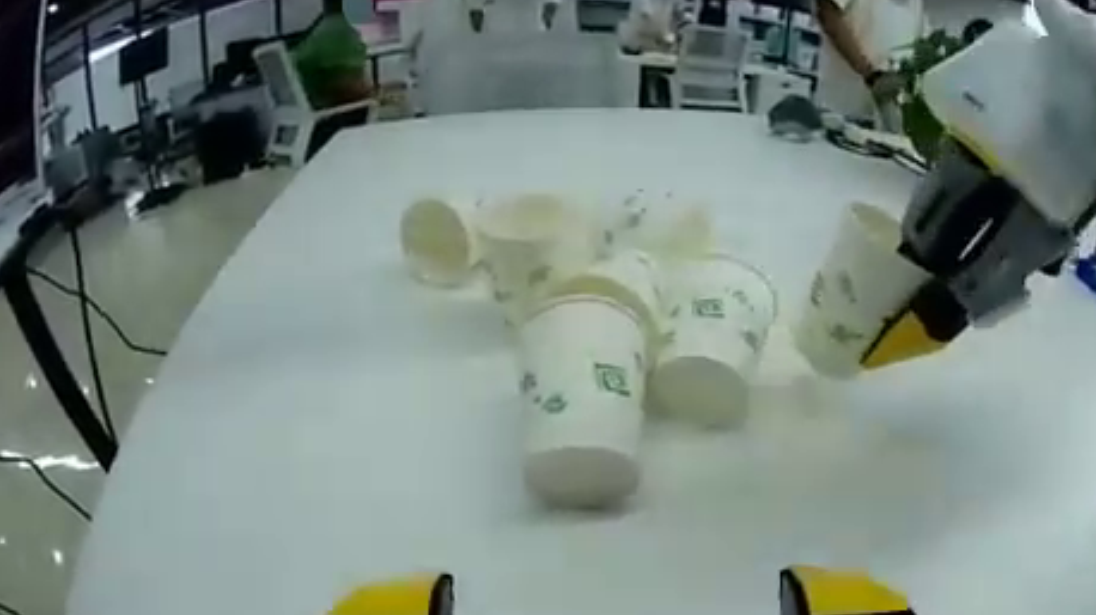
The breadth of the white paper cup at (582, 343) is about 2.1 inches.
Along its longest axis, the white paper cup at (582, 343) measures 4.0 inches.
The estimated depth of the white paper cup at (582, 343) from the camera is 9.4 inches.
